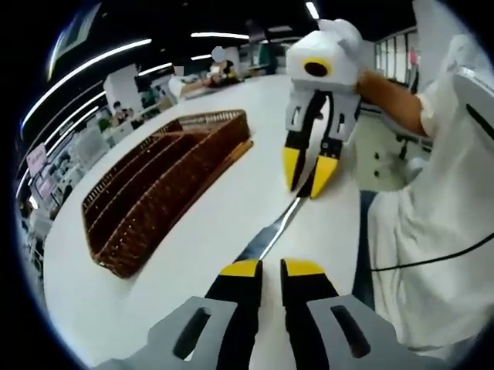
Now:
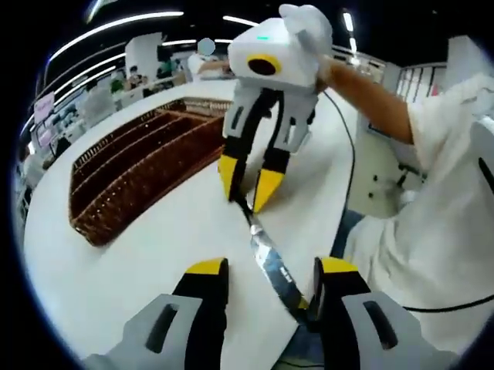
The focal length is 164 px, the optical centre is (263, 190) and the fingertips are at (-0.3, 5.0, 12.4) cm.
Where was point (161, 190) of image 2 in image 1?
[181, 207]
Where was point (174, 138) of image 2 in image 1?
[184, 154]
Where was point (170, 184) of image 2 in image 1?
[189, 200]
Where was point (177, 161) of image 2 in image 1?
[191, 176]
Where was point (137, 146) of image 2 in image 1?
[145, 171]
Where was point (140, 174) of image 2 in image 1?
[157, 196]
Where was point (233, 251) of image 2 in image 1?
[272, 250]
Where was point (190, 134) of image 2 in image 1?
[197, 148]
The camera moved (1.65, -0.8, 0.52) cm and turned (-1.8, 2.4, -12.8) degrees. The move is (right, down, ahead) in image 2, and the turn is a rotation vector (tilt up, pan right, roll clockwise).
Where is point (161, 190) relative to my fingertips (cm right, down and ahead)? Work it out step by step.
Match in image 1: (181, 207)
Lens distortion: too large to triangulate
Estimated depth ≈ 18.4 cm
Right of the camera ≈ -13.3 cm
Down from the camera ≈ -0.1 cm
Offset = (right, down, depth) - fingertips = (-13.3, -0.1, 18.4) - (-0.3, 5.0, 12.4) = (-13.0, -5.1, 6.0) cm
Between the fingers? no
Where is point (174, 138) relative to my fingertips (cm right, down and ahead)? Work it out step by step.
Match in image 1: (184, 154)
Lens distortion: large, but it mostly cancels out here
Corrected for the turn = (184, 154) rotated by (1.8, -2.4, 12.8) degrees = (186, 130)
Disparity in x = 186 - 174 = 12 px
Pixels from centre = 186 - 263 = -77 px
Depth = (focal length * move right - pixels from centre * move ahead) / disparity = (164 * 1.65 - (-77) * 0.52) / 12 = (270.6 - (-40.04)) / 12 = 310.64 / 12 = 25.9 cm
Right of the camera ≈ -16.4 cm
Down from the camera ≈ -9.6 cm
Offset = (right, down, depth) - fingertips = (-16.4, -9.6, 25.9) - (-0.3, 5.0, 12.4) = (-16.1, -14.6, 13.5) cm
Between the fingers? no
